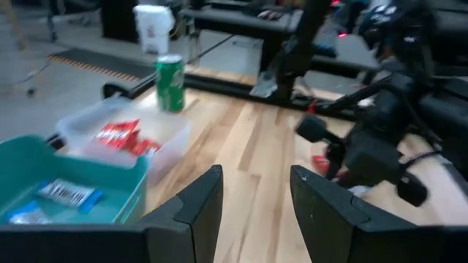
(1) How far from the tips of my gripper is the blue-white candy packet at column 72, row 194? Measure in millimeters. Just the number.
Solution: 329
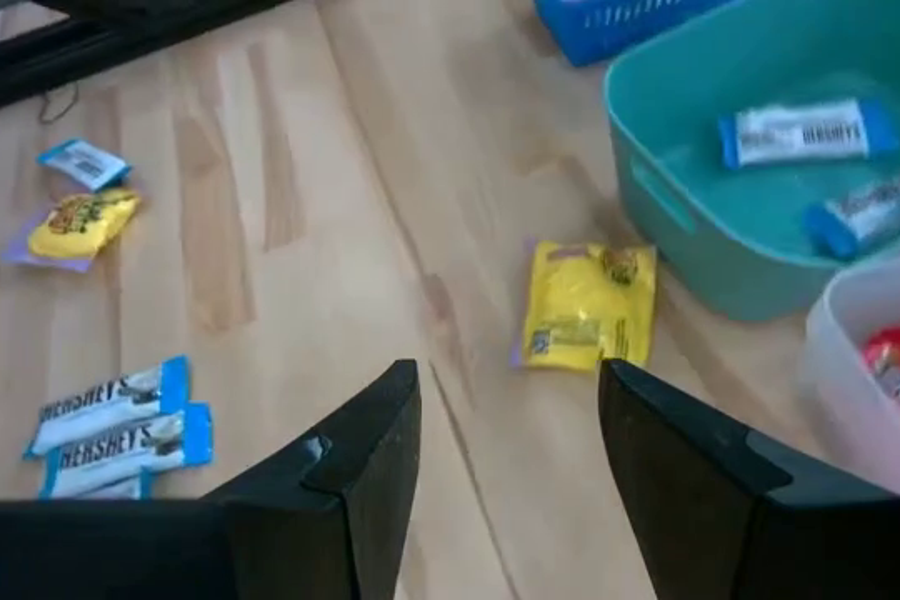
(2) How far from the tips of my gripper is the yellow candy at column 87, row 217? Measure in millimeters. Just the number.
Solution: 380
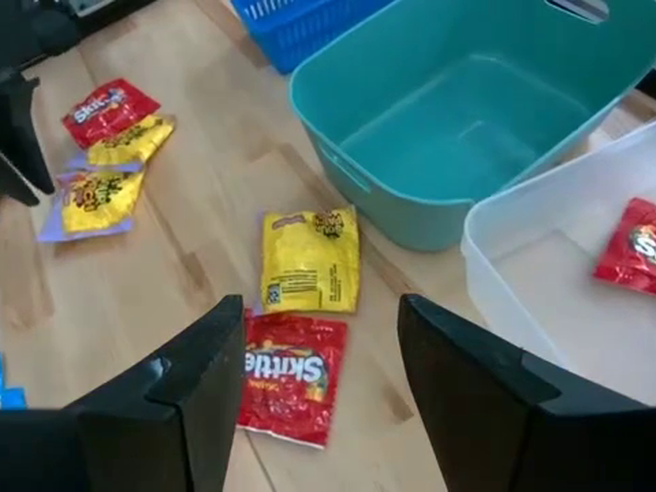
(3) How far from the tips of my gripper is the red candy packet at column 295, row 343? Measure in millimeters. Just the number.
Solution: 167
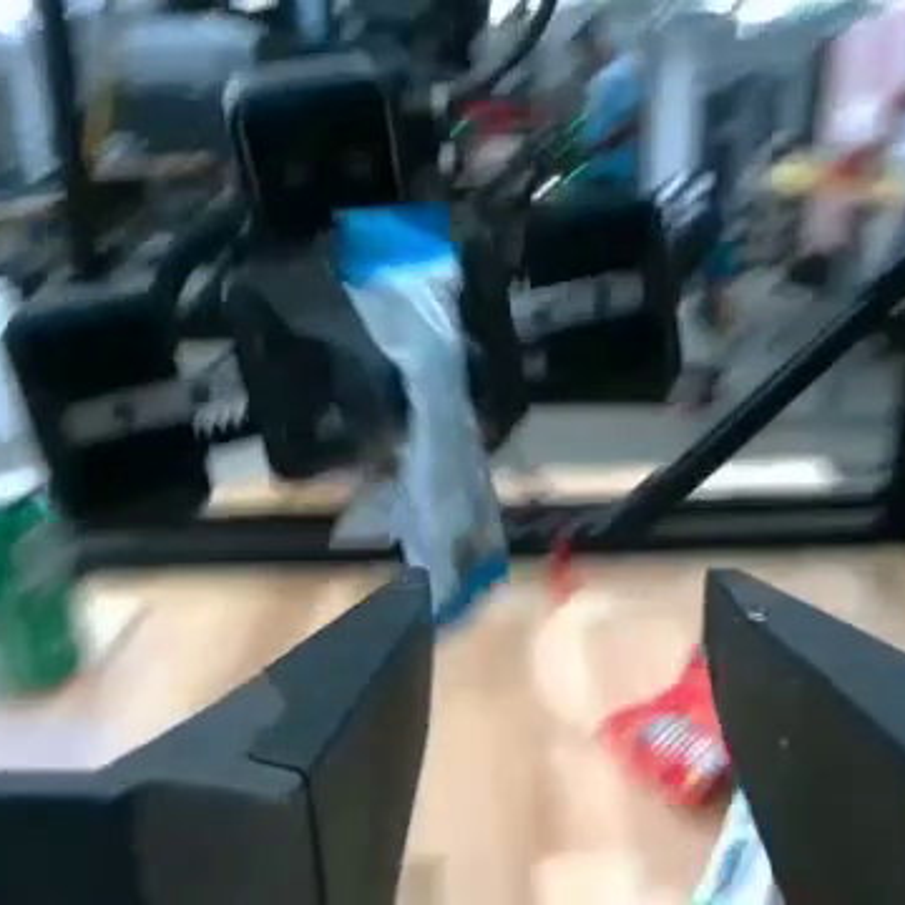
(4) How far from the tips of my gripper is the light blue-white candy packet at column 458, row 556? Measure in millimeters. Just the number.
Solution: 70
